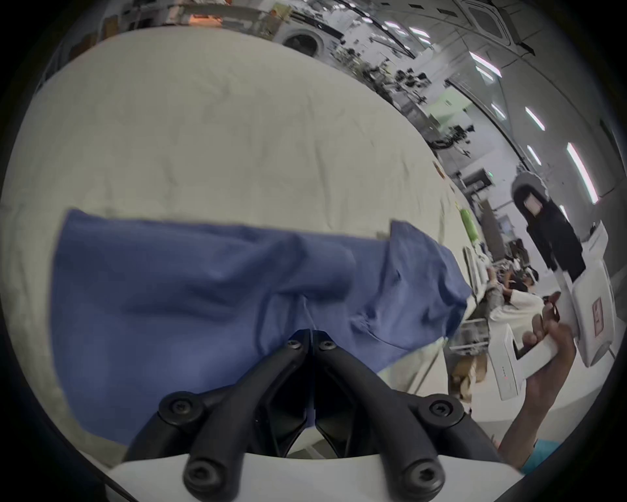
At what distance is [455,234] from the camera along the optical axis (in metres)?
0.45

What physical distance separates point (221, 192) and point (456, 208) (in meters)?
0.86

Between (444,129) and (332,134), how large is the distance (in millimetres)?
5554

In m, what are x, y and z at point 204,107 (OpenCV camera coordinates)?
(-0.116, -0.154, 0.134)

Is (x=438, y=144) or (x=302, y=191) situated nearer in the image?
(x=302, y=191)

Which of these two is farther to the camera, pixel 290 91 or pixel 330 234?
pixel 290 91

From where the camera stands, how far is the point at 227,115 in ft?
0.48

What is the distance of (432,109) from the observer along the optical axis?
3.48 metres

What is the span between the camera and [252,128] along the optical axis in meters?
0.16

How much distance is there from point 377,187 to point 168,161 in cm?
25.1

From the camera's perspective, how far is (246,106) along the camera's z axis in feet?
0.54

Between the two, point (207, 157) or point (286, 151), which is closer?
point (207, 157)

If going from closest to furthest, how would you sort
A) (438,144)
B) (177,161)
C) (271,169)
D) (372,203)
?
(177,161) < (271,169) < (372,203) < (438,144)

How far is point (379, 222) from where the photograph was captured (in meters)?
0.22

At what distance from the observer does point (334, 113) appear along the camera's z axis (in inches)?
10.69

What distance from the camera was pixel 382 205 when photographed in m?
0.24

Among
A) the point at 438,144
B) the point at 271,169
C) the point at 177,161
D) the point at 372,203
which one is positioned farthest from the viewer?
the point at 438,144

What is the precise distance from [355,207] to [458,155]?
5.38m

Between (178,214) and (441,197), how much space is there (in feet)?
2.10

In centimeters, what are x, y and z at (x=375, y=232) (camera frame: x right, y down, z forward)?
(7.1, -2.2, 20.8)

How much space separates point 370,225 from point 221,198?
159 mm

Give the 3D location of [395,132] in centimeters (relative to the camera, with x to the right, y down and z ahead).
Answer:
(25.6, -37.1, 46.5)

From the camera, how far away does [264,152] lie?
0.15 metres
